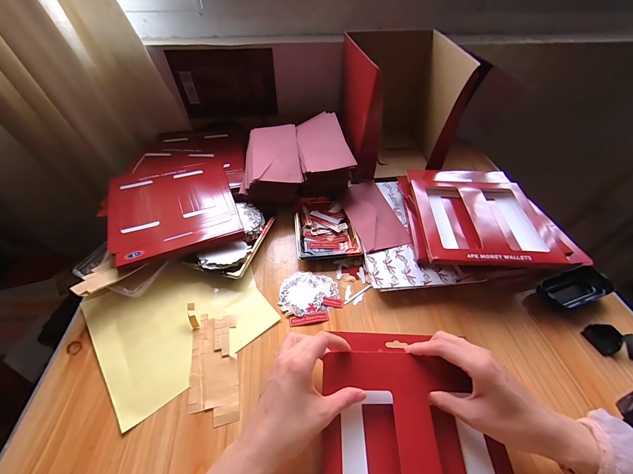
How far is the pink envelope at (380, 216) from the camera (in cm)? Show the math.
Edge pixels: (356, 184), (390, 248)
True size ~ 14.0 cm
Apparent size = sqrt((390 - 356)**2 + (248 - 184)**2) = 72 px
Focal length ~ 280 px
Depth = focal length * true size / apparent size = 280 * 14.0 / 72 = 54.4 cm
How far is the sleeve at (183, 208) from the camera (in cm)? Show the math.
Edge pixels: (106, 229), (234, 200)
True size ~ 25.0 cm
Apparent size = sqrt((234 - 106)**2 + (229 - 200)**2) = 131 px
Depth = focal length * true size / apparent size = 280 * 25.0 / 131 = 53.4 cm
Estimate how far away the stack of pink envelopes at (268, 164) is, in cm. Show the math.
Edge pixels: (272, 126), (272, 203)
True size ~ 16.2 cm
Apparent size = 203 - 126 = 77 px
Depth = focal length * true size / apparent size = 280 * 16.2 / 77 = 58.9 cm
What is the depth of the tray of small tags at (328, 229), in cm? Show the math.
Edge pixels: (297, 250), (363, 250)
True size ~ 12.8 cm
Apparent size = 363 - 297 = 66 px
Depth = focal length * true size / apparent size = 280 * 12.8 / 66 = 54.3 cm
